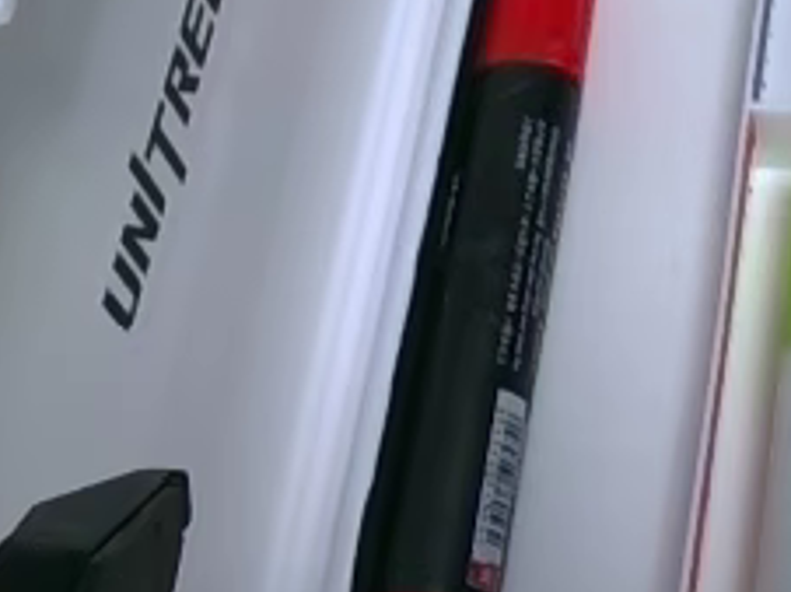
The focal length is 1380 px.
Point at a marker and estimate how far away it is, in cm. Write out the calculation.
Pixel: (435, 590)
Edges: (437, 279), (547, 297)
Apparent size = √((547 − 437)² + (297 − 279)²) = 111 px
Real size ≈ 1.7 cm
Depth = focal length × real size ÷ apparent size = 1380 × 1.7 ÷ 111 = 21.1 cm
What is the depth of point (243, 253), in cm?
18.8
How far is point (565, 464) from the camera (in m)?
0.207
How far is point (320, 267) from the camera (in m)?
0.204
